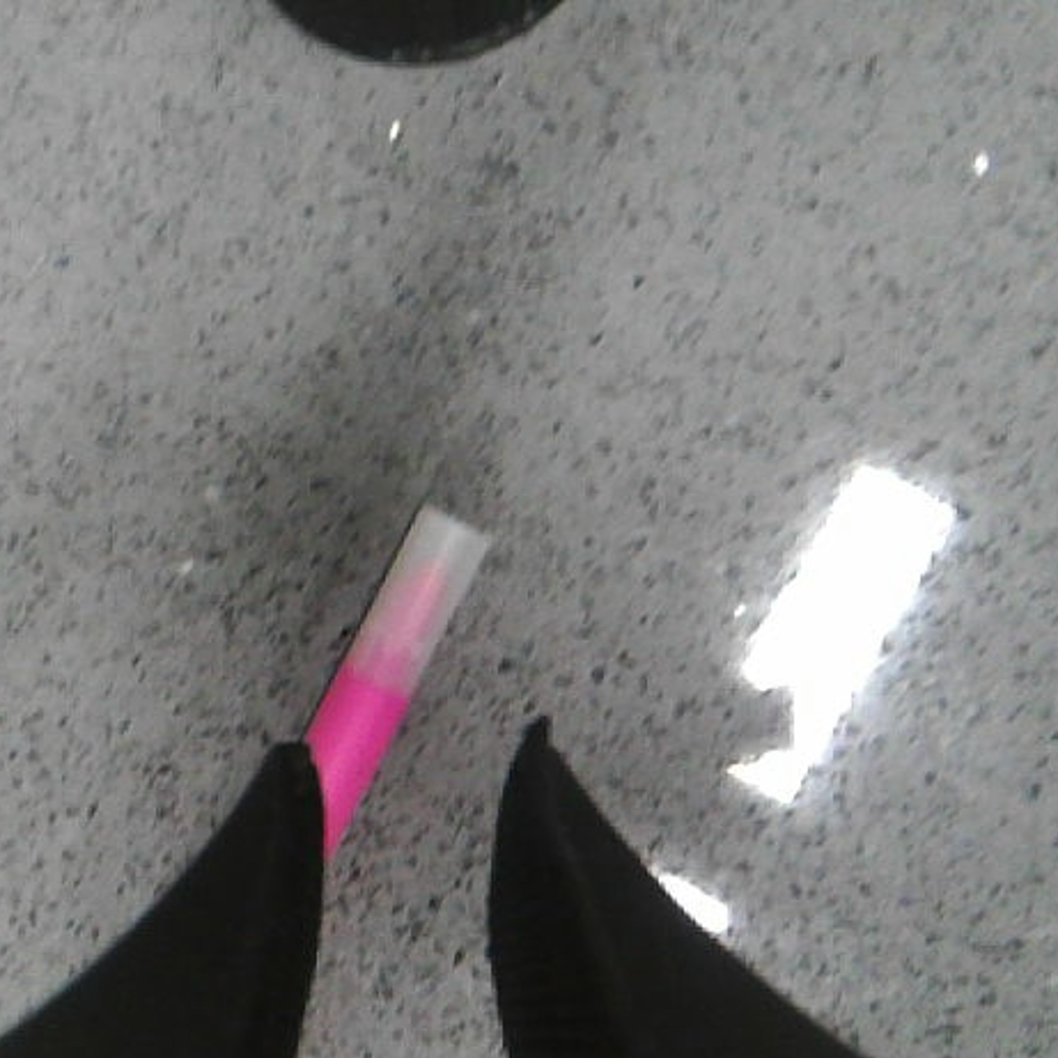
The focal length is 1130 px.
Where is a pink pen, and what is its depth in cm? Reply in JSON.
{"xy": [361, 710], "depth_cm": 22.1}
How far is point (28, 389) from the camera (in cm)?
24.8
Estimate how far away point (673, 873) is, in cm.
22.4
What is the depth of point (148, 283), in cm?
24.4
